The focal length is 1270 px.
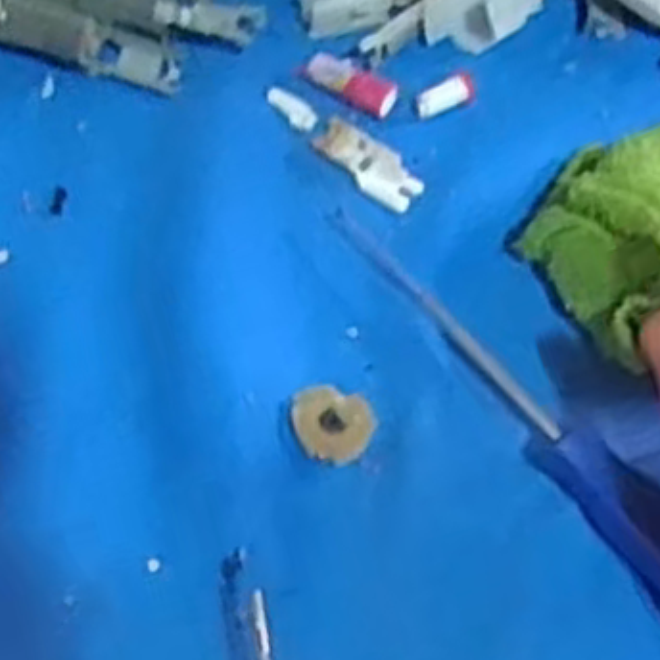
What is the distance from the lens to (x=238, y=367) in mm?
393

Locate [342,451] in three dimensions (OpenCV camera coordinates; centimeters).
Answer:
(0.4, 3.6, 37.8)

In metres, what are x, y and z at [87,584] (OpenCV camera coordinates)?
(-0.069, 0.072, 0.353)

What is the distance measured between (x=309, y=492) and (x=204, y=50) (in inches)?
6.61

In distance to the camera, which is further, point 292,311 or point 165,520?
point 292,311

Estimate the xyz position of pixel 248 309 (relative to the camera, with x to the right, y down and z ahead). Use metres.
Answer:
(-0.026, -0.006, 0.404)

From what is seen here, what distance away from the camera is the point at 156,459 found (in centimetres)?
37.6

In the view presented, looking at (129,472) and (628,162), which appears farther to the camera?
(628,162)

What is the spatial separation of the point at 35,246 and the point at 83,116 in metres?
0.054

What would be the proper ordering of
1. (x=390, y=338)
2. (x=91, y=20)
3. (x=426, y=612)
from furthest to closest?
(x=91, y=20) > (x=390, y=338) > (x=426, y=612)

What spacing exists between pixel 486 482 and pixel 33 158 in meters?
0.185

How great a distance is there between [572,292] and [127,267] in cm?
13.9

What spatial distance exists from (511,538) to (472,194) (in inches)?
4.80

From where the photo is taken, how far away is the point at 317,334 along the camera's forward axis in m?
0.401

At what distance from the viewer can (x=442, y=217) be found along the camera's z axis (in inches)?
16.86

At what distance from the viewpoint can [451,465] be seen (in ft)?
1.248

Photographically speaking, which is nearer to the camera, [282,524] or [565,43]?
[282,524]

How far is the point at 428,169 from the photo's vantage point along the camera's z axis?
43.7cm

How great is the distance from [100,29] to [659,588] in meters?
0.258

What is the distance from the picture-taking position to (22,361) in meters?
0.391

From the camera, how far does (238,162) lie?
0.434 metres

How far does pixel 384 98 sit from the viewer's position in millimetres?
445

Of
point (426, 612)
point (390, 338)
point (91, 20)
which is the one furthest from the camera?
point (91, 20)
